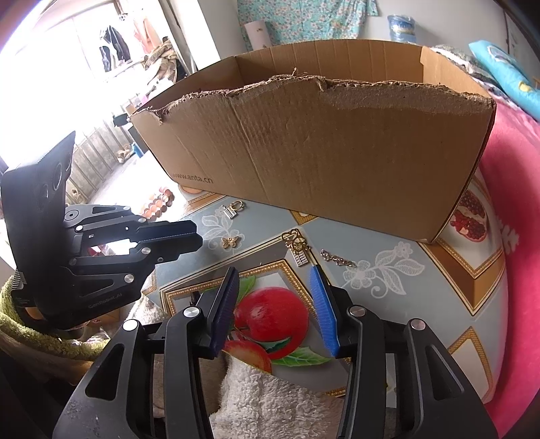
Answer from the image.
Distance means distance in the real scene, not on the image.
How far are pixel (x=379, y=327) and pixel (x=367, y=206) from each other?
Around 8.1 centimetres.
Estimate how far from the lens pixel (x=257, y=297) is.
Roughly 13.5 centimetres.
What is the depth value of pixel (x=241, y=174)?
16.4 centimetres from the camera.
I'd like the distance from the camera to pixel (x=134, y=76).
I'd estimate 166.8 centimetres.
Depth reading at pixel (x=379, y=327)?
Close to 6.6 centimetres.
